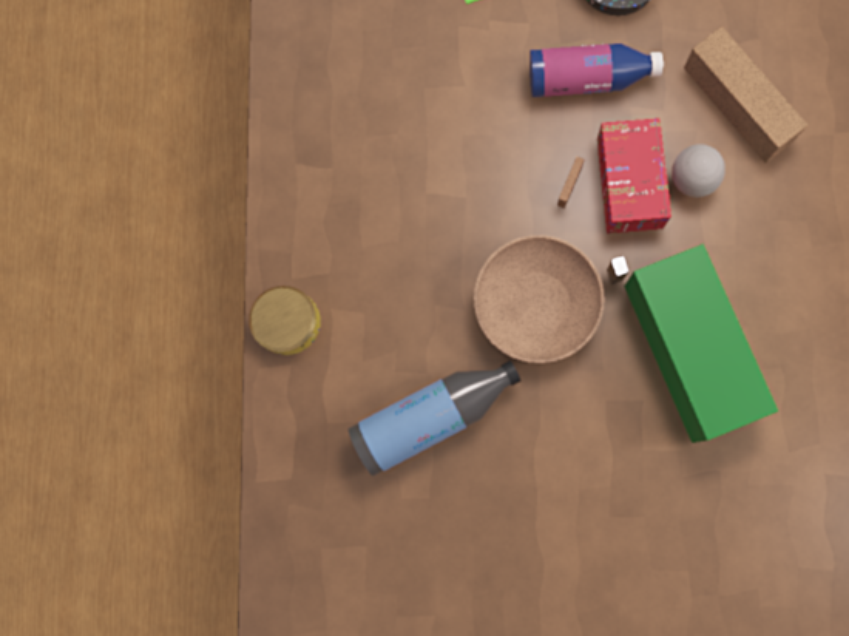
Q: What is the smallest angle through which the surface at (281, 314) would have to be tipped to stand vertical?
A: 90°.
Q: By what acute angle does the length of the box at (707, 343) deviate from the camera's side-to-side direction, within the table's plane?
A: 69°.
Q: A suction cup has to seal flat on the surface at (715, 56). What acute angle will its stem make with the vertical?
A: 0°.
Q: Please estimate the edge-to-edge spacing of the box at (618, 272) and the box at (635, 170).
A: 5 cm.
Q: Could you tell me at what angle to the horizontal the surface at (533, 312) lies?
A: 0°.
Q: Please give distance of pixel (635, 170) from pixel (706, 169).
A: 9 cm.
